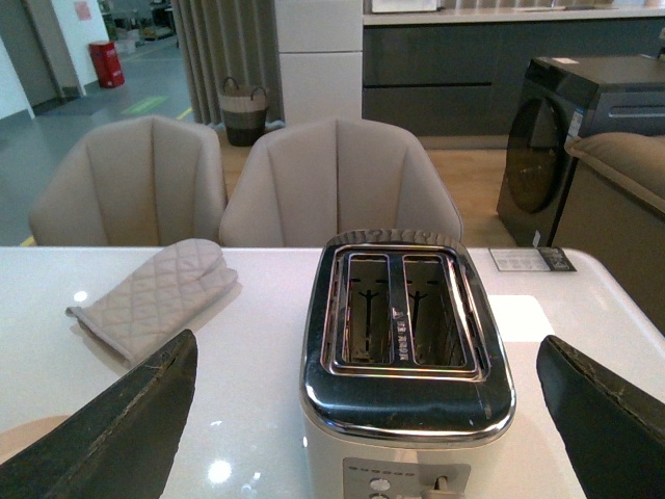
the spot at pixel 60,413 depth from viewpoint	487 mm
the dark appliance at 562,135 depth estimate	1704 mm
depth diff the spot at pixel 573,105 - the spot at pixel 382,215	721 mm
